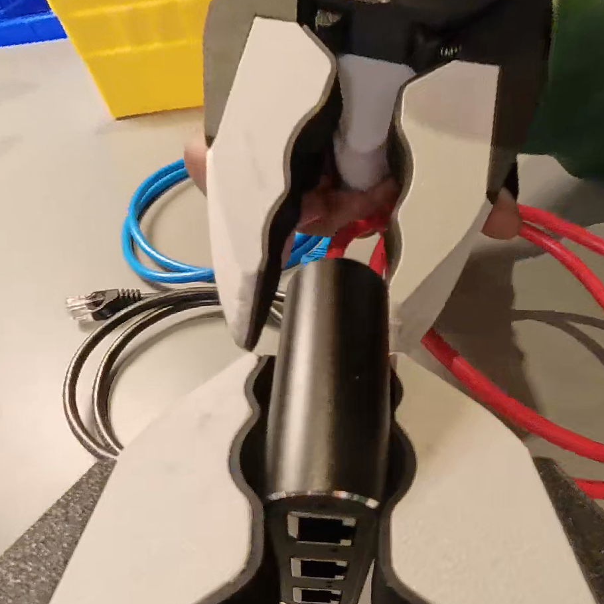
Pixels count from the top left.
**Question:** What's nearer the camera in this picture, the spot at <410, 239> or the black switch seen at <324, 388>?
**Answer:** the black switch seen at <324, 388>

**Question:** What's nearer the camera in this picture, the spot at <536, 577> or the spot at <439, 42>?
**Answer:** the spot at <536, 577>

**Question:** What's nearer the camera in this picture, the spot at <145, 231> or the spot at <511, 257>?
**Answer:** the spot at <511, 257>

**Question:** What's nearer the camera in this picture, the spot at <179, 286> or the spot at <538, 302>?
**Answer:** the spot at <538, 302>

**Question:** what's the real distance the spot at <511, 257> to the black switch seen at <324, 388>
[metres]
**Answer:** 0.240 meters

